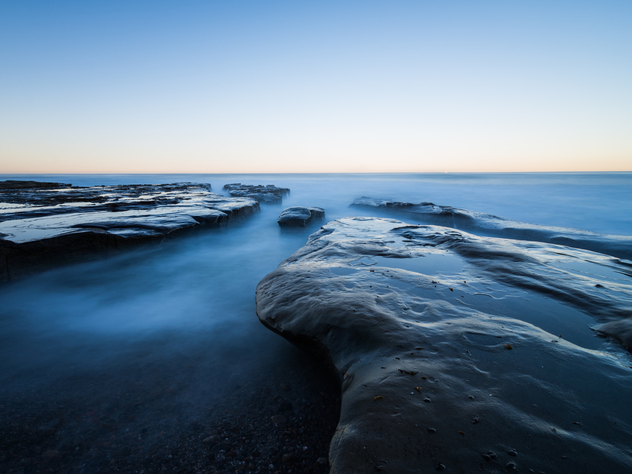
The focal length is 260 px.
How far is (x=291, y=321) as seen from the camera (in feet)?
7.43

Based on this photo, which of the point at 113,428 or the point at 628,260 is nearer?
the point at 113,428

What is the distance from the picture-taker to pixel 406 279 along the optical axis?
9.41 ft

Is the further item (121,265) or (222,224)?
(222,224)

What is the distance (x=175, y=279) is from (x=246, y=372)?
2.93m

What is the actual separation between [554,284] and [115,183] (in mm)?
46816

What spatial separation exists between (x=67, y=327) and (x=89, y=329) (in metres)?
0.26

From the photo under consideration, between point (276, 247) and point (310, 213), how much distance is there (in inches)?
136

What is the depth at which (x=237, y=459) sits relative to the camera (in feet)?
5.17

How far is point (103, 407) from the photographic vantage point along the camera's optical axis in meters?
1.94

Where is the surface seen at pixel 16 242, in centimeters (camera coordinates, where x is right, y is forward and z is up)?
(-452, 402, -9)

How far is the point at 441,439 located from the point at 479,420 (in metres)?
0.22

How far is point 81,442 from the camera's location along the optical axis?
5.49 feet

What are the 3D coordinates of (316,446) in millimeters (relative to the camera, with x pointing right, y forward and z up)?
(2, 1656, -1317)

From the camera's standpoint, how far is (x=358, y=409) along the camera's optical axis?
1.34 meters

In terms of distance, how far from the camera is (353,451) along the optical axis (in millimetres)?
1122

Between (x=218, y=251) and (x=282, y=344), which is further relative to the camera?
(x=218, y=251)

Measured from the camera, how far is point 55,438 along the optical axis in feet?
5.55

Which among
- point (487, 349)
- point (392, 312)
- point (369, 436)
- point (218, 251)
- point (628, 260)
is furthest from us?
point (218, 251)

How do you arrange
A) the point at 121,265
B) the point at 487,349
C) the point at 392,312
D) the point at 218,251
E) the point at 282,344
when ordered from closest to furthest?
the point at 487,349 → the point at 392,312 → the point at 282,344 → the point at 121,265 → the point at 218,251

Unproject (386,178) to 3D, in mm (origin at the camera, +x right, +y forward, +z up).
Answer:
(17974, 67675, 15047)

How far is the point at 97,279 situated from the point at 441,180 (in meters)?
50.5

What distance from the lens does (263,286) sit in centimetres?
313
